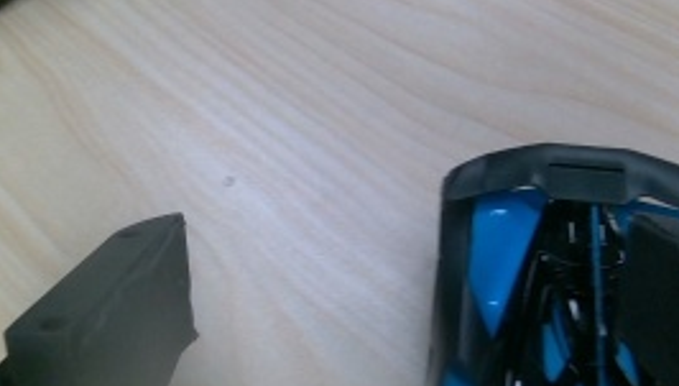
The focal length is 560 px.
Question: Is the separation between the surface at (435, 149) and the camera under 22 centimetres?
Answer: Yes

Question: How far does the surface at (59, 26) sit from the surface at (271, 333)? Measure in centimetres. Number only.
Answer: 14.9

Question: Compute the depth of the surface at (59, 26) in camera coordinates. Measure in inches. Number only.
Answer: 8.5

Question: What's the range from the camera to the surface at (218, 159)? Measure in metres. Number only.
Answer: 0.179

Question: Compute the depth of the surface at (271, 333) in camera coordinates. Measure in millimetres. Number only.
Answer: 151

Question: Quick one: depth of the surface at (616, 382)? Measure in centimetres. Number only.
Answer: 10.4

